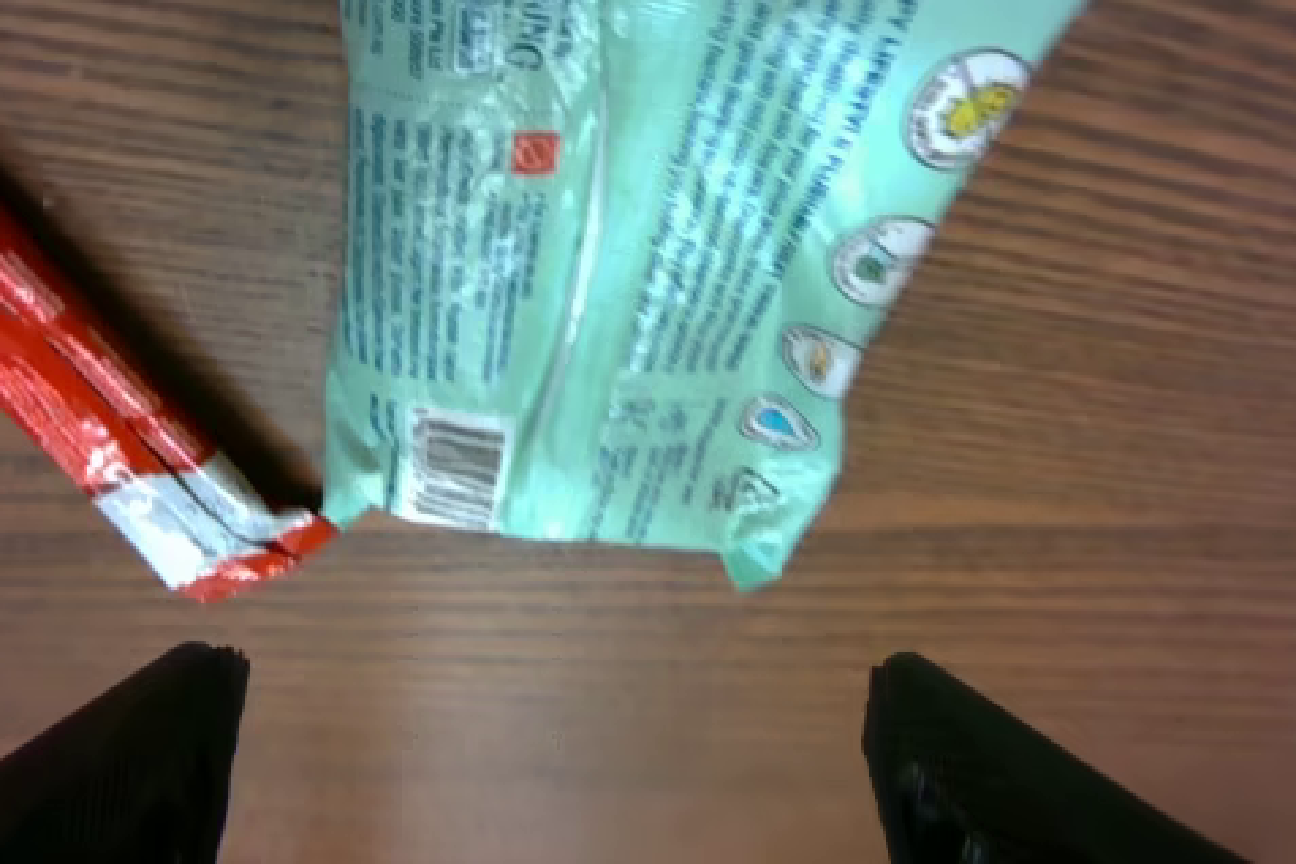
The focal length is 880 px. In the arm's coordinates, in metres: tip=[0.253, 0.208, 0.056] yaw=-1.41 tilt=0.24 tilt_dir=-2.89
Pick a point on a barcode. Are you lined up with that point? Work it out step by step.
Barcode: pixel (452, 487)
Going straight down, the gripper lands at: (553, 430)
Error right in the picture ≈ -0.016 m
Error up in the picture ≈ -0.015 m
Picture right, in the arm's axes = (cos(yaw), sin(yaw)) = (cos(-1.41), sin(-1.41)) = (0.160, -0.987)
Picture up, in the arm's axes = (-sin(yaw), cos(yaw)) = (0.987, 0.160)
Move = error right × picture right + error up × picture up = -0.016 × (0.160, -0.987) + (-0.015) × (0.987, 0.160) = (-0.017, 0.013) m
New position = tip + move = (0.253, 0.208) + (-0.017, 0.013) = (0.236, 0.221) m
Length of the move = √((-0.017)² + 0.013²) = 0.021 m
Lined up (within 0.02 m)? 0.021 ≥ 0.02, so no
